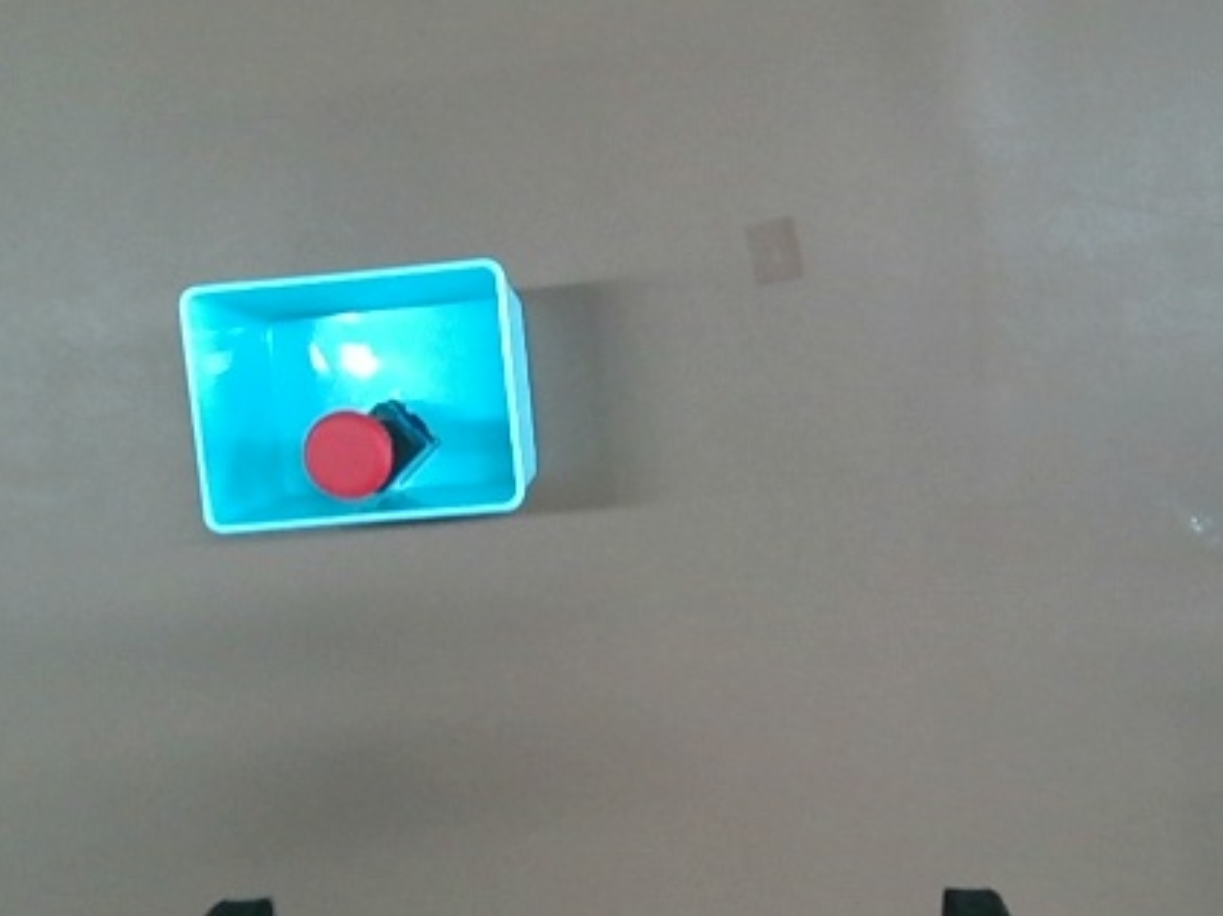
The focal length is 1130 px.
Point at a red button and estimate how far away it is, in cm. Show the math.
Position in the image: (346, 447)
Edges: (305, 456), (392, 456)
Size in pixels = 392 − 305 = 87 px
Physical size ≈ 3.8 cm
Depth = focal length × physical size / size in pixels = 1130 × 3.8 / 87 = 49.4 cm
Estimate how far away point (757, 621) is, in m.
0.562
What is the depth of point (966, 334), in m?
0.545
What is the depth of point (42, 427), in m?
0.568
